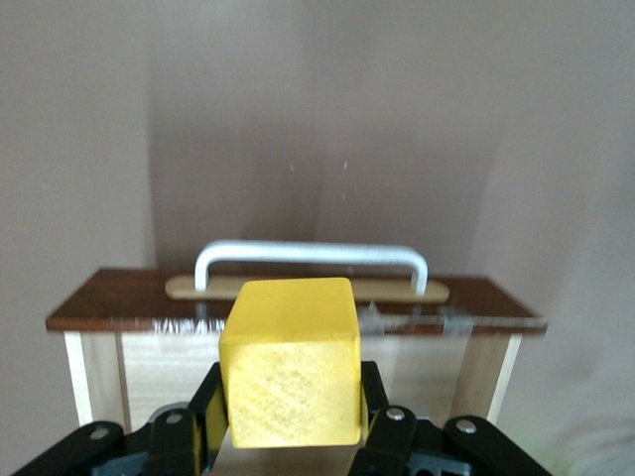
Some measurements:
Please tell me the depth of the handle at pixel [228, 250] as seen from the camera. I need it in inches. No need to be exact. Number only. 10
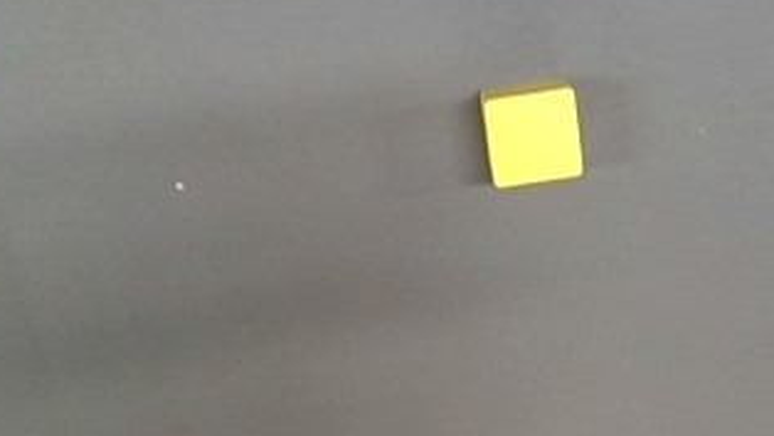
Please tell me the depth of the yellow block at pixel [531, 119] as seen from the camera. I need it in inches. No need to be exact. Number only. 20
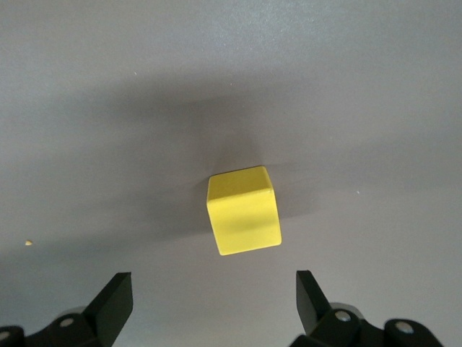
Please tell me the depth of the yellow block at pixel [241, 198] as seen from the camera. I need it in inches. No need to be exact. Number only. 8
